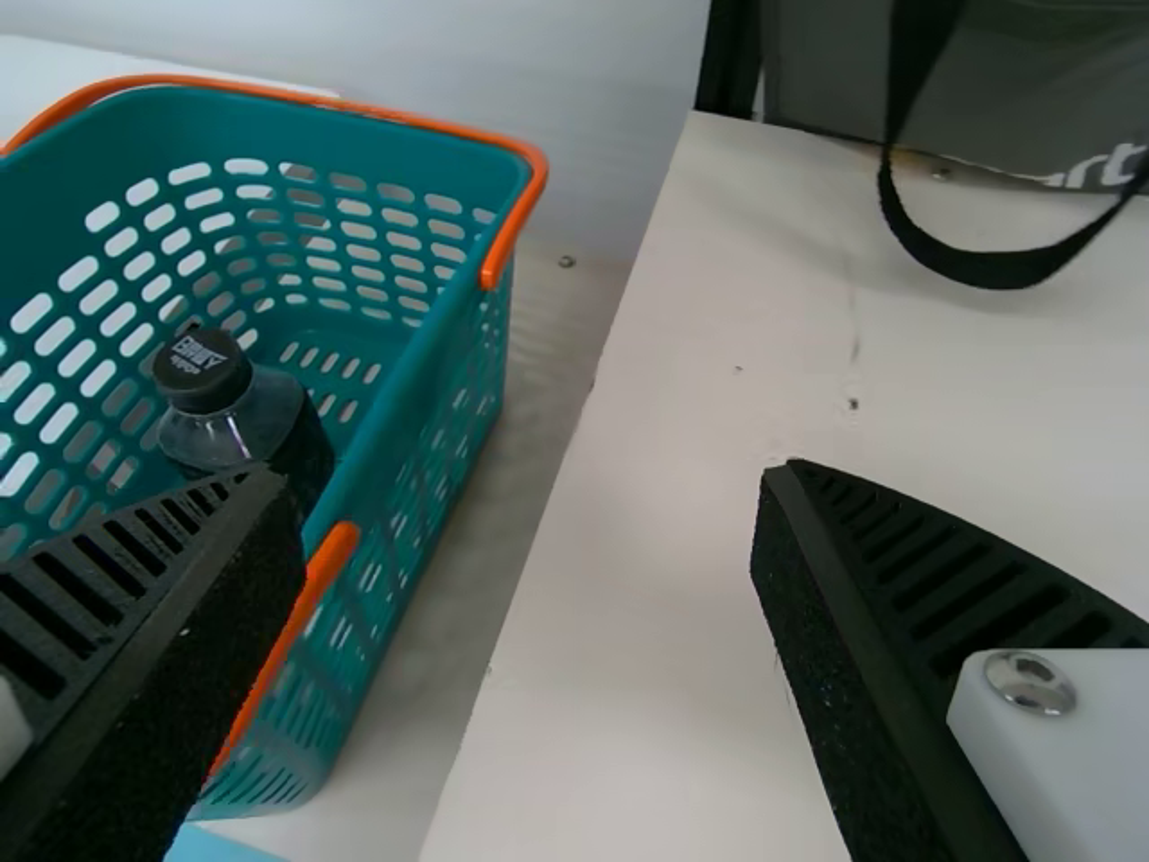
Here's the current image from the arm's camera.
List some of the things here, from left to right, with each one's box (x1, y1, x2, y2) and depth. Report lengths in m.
- teal plastic basket: [0, 77, 546, 819]; 0.485 m
- plastic bottle: [153, 329, 334, 514]; 0.329 m
- gray bag: [763, 0, 1149, 289]; 0.317 m

